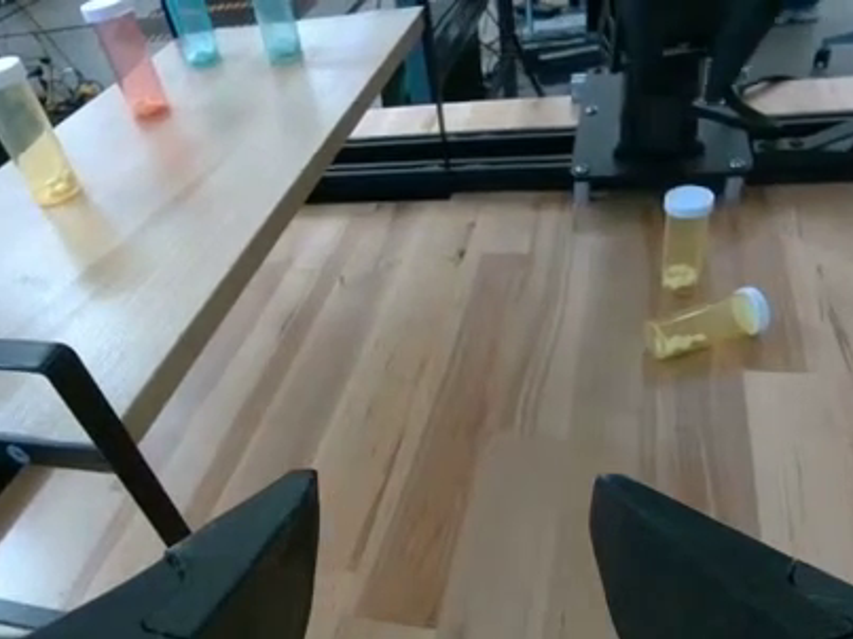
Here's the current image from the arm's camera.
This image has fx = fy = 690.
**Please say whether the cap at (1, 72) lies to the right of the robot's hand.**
no

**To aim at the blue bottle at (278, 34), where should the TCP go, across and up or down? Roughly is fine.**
9 centimeters to the left, then 12 centimeters up

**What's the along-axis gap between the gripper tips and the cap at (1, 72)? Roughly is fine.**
22 centimeters

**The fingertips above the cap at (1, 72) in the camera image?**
no

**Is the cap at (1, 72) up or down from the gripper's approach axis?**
up

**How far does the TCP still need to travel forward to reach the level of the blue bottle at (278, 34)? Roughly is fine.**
37 centimeters

